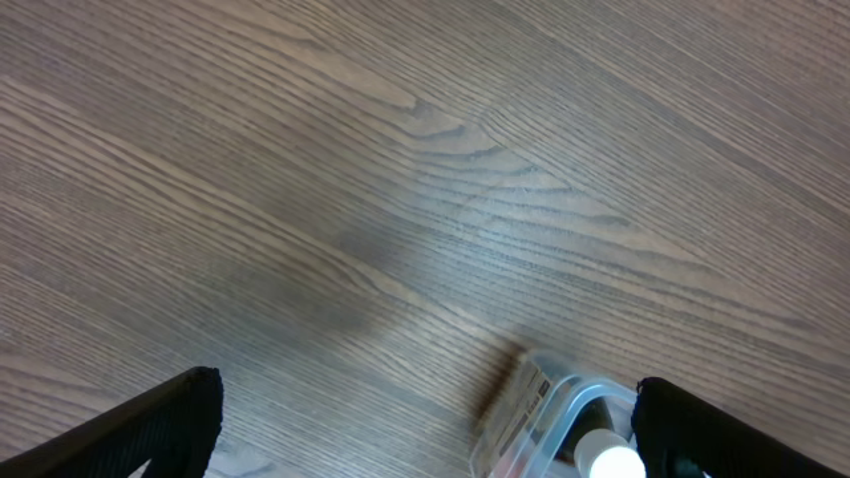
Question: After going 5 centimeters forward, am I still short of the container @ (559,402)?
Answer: Yep

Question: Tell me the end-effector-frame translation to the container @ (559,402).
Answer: 7.6 centimeters right, 11.8 centimeters down, 10.8 centimeters forward

